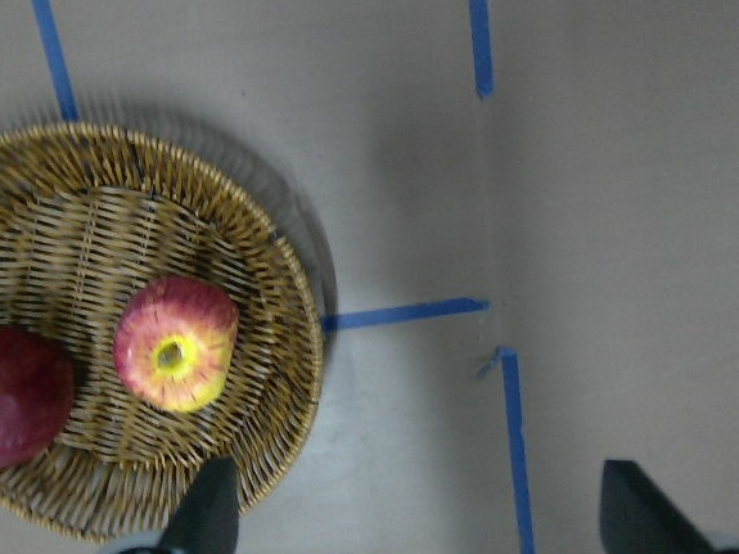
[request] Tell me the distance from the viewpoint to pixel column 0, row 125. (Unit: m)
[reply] 0.343 m
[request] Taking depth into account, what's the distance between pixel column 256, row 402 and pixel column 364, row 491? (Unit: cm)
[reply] 9.9 cm
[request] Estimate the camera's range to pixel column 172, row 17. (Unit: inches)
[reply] 12.9 in
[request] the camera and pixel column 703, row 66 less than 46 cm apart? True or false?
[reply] True
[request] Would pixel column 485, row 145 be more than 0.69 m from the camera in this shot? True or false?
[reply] False
